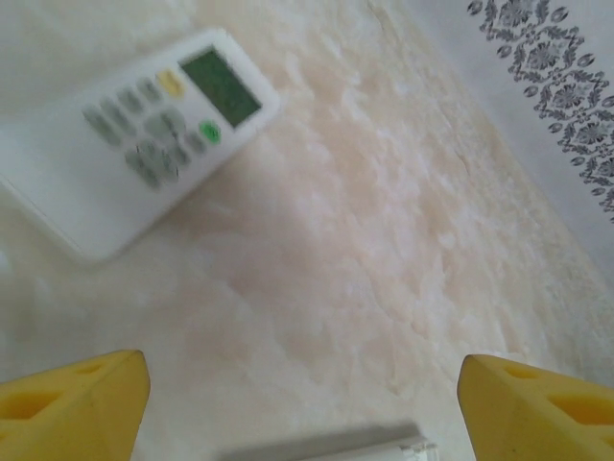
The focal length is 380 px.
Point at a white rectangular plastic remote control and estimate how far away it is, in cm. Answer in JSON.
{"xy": [97, 163], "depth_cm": 13.4}
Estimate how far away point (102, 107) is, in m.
0.141
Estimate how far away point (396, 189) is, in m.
0.276
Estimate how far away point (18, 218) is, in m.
0.128
